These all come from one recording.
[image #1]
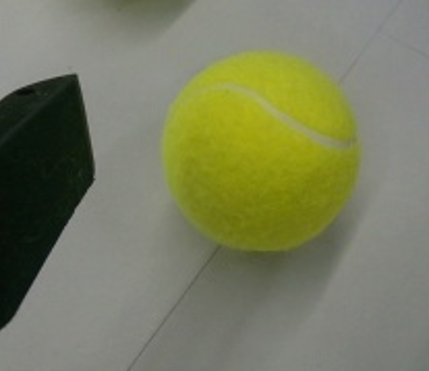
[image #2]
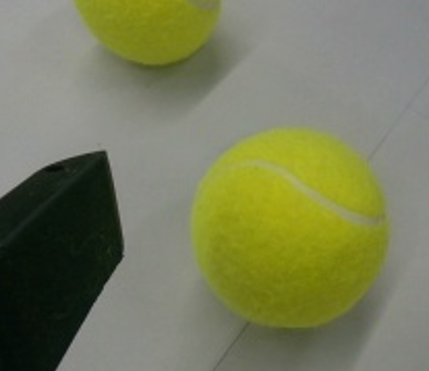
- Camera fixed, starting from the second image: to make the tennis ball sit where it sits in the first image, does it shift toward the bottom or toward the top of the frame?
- toward the top
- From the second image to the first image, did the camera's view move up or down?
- down
